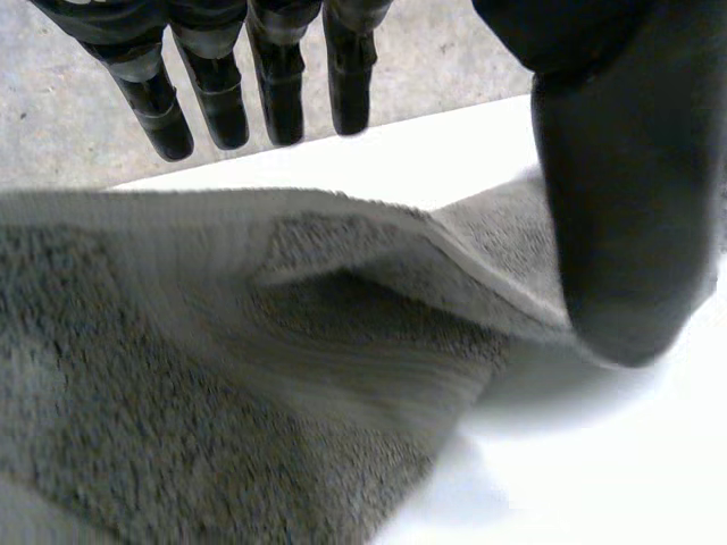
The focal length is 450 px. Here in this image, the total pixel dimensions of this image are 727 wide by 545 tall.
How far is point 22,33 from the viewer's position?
0.487 metres

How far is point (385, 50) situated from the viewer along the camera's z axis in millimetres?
711

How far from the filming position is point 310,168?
59.2 centimetres

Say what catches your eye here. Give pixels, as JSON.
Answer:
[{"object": "towel", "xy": [227, 376]}]

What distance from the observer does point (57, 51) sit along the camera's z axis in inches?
19.95

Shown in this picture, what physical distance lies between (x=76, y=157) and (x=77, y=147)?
1.3cm

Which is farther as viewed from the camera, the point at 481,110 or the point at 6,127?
the point at 481,110

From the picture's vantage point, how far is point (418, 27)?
0.726 metres

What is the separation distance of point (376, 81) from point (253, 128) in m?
0.220

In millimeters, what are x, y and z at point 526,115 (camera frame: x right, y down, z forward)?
(285, -284, 781)

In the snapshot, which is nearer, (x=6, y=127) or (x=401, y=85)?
(x=6, y=127)

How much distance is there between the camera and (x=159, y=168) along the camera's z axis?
60.3 centimetres

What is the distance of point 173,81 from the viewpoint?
0.577m

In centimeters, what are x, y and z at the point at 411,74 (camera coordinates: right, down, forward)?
(8.0, -34.2, 75.1)

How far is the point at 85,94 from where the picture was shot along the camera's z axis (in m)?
0.535

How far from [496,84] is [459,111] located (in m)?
0.119

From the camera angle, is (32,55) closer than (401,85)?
Yes

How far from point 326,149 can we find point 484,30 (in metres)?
0.395
